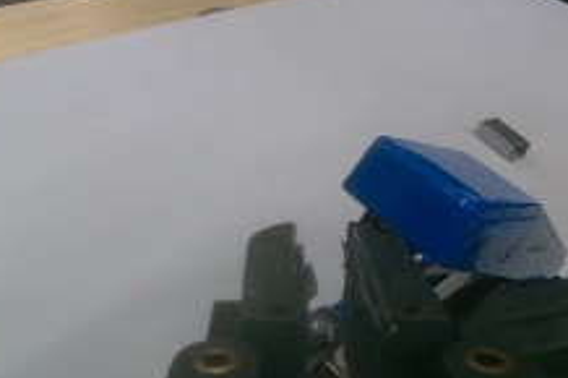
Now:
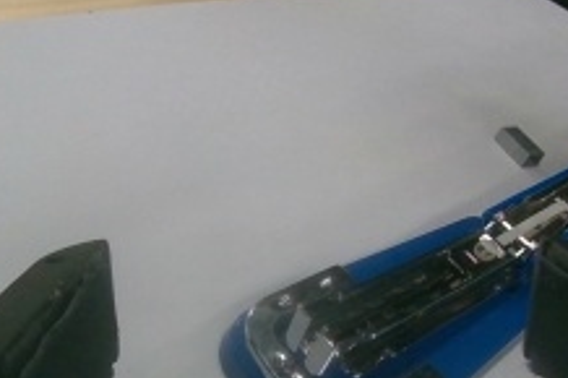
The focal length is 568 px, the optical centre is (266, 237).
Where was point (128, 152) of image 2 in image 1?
[80, 203]
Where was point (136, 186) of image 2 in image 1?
[90, 240]
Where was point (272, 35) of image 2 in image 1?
[228, 53]
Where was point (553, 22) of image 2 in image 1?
[522, 2]
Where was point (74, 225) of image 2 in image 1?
[22, 295]
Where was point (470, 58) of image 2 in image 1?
[439, 51]
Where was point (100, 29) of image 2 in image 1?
[41, 71]
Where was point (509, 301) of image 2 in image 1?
hidden
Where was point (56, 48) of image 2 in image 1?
out of view
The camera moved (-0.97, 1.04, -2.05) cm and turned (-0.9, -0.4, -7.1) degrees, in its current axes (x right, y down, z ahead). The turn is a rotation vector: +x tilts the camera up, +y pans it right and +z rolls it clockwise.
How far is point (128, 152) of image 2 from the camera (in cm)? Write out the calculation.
In image 1: (80, 203)
Lens distortion: small
With the camera's turn undone = (80, 203) rotated by (0.9, 0.4, 7.1) degrees = (90, 172)
Parallax in x = 90 - 128 = -38 px
Pixels from centre = 90 - 266 = -176 px
Depth = (focal length * move right - pixels from centre * move ahead) / parallax = (568 * (-0.97) - (-176) * (-2.05)) / (-38) = (-550.96 - 360.8) / (-38) = -911.76 / (-38) = 24.0 cm
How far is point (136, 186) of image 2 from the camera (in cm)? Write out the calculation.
In image 1: (90, 240)
Lens distortion: small
With the camera's turn undone = (90, 240) rotated by (0.9, 0.4, 7.1) degrees = (96, 210)
Parallax in x = 96 - 136 = -40 px
Pixels from centre = 96 - 266 = -170 px
Depth = (focal length * move right - pixels from centre * move ahead) / parallax = (568 * (-0.97) - (-170) * (-2.05)) / (-40) = (-550.96 - 348.5) / (-40) = -899.46 / (-40) = 22.5 cm
